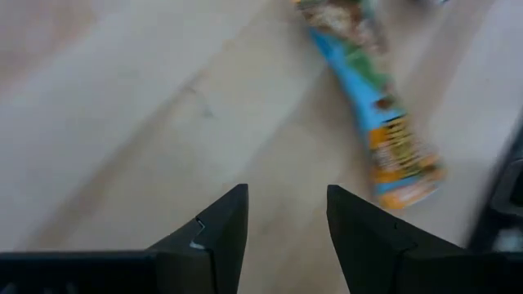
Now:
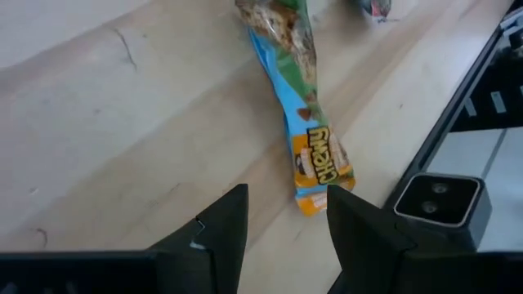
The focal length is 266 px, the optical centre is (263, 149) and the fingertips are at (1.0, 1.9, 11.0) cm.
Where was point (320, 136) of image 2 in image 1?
[398, 127]
